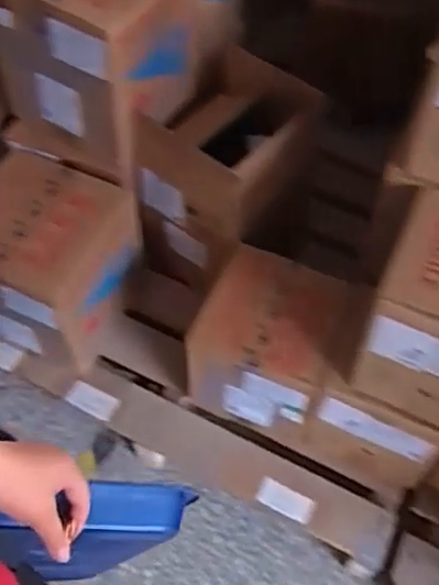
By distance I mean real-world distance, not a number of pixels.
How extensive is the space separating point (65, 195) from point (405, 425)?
0.63 metres

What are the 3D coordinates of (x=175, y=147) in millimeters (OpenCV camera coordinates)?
(-69, -231, 1058)

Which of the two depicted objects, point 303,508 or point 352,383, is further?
point 303,508

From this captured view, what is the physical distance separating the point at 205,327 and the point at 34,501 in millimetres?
534

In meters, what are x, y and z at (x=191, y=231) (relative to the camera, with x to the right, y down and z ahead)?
(-0.048, -0.111, 1.195)

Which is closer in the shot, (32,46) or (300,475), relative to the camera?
(32,46)

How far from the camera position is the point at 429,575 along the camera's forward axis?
3.588ft

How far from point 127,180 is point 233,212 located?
0.22 metres

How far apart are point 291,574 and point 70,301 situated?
600 mm

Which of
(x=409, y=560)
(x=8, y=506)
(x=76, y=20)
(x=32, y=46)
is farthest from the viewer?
(x=409, y=560)

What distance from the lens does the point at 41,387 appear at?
49.52 inches

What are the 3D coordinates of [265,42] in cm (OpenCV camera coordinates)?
(12.5, -67.9, 176.7)

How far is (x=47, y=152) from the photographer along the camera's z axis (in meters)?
1.14

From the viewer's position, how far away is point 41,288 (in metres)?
1.03

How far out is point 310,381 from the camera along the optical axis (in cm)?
101.4

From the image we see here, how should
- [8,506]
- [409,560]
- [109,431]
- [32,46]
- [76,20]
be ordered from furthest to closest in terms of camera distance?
[109,431] → [409,560] → [32,46] → [76,20] → [8,506]

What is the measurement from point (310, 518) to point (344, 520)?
0.06m

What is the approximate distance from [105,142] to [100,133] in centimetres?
1.6

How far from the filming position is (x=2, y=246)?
3.416 ft

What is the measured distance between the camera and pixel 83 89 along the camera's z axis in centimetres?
102.3

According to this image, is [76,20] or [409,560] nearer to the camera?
[76,20]

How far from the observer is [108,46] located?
91.3cm

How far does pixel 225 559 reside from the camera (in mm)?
1206
